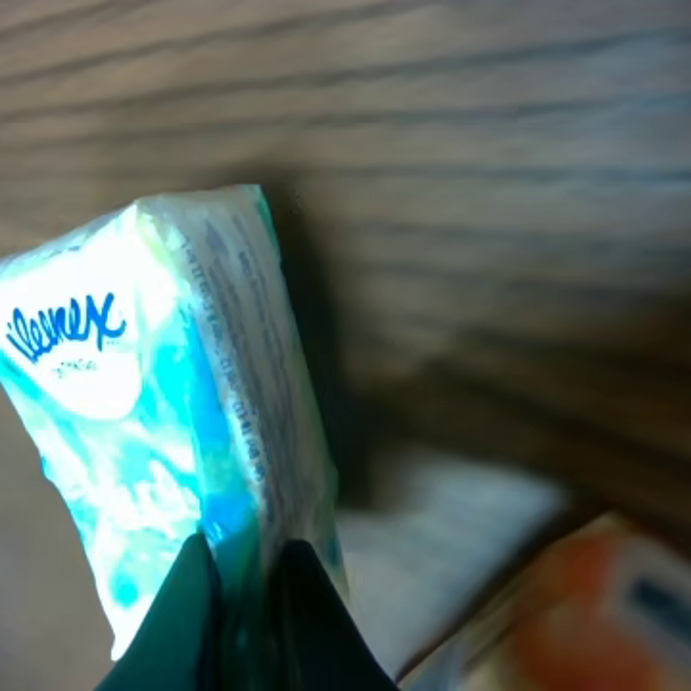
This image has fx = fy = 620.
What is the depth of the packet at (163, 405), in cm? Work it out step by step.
Real size ≈ 5.2 cm
Edges: (98, 219), (233, 604)
Size in pixels = √((233 − 98)² + (604 − 219)²) = 408 px
Depth = focal length × real size / size in pixels = 620 × 5.2 / 408 = 7.9 cm
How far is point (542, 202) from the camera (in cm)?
7.6
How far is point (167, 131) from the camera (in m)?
0.11
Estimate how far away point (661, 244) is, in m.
0.07
